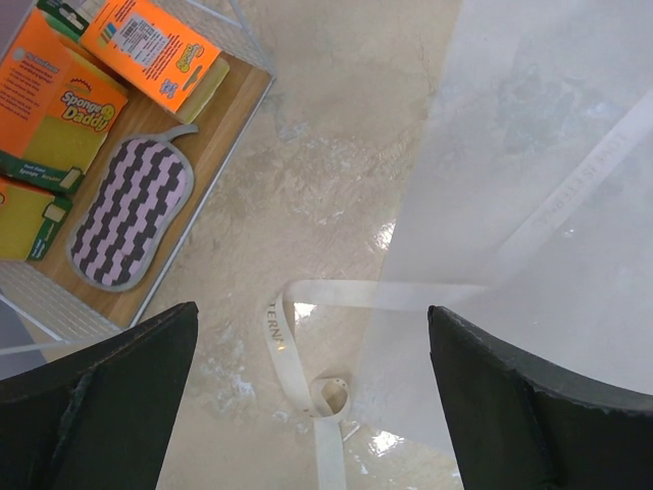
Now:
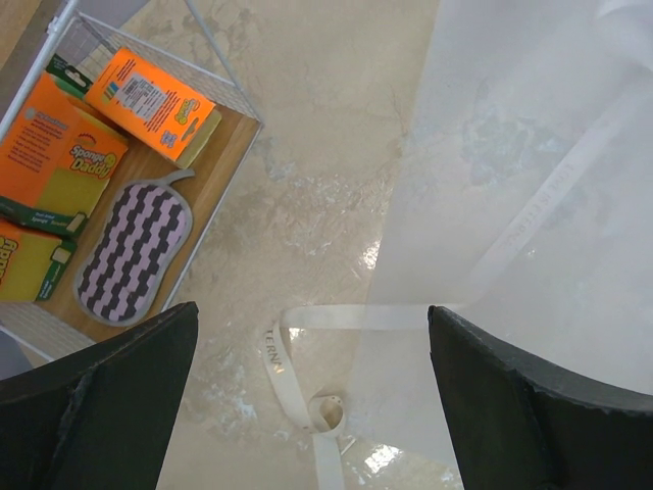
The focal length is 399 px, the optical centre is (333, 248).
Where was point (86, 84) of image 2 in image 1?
[83, 26]
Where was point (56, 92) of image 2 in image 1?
[47, 31]
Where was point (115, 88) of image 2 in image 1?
[113, 30]
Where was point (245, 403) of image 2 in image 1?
[243, 380]
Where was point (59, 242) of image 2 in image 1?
[52, 198]
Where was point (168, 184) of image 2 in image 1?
[169, 140]
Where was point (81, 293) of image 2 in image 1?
[73, 254]
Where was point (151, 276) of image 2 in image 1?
[147, 239]
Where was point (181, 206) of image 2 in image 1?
[181, 165]
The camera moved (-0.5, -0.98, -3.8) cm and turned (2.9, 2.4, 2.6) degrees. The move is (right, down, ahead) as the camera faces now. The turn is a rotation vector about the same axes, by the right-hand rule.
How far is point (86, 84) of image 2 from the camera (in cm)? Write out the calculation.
In image 1: (83, 26)
Lens distortion: small
With the camera's turn undone = (83, 26) rotated by (-2.9, -2.4, -2.6) degrees = (57, 58)
Shift in x = 57 − 86 = -29 px
Pixels from centre = 57 − 333 = -276 px
Depth = (focal length × move right − pixels from centre × move ahead) / shift = (399 × (-0.5) − (-276) × (-3.8)) / (-29) = (-199.5 − 1048.8) / (-29) = -1248.3 / (-29) = 43.0 cm
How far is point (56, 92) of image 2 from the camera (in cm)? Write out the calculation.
In image 1: (47, 31)
Lens distortion: small
With the camera's turn undone = (47, 31) rotated by (-2.9, -2.4, -2.6) degrees = (19, 64)
Shift in x = 19 − 56 = -37 px
Pixels from centre = 19 − 333 = -314 px
Depth = (focal length × move right − pixels from centre × move ahead) / shift = (399 × (-0.5) − (-314) × (-3.8)) / (-37) = (-199.5 − 1193.2) / (-37) = -1392.7 / (-37) = 37.6 cm
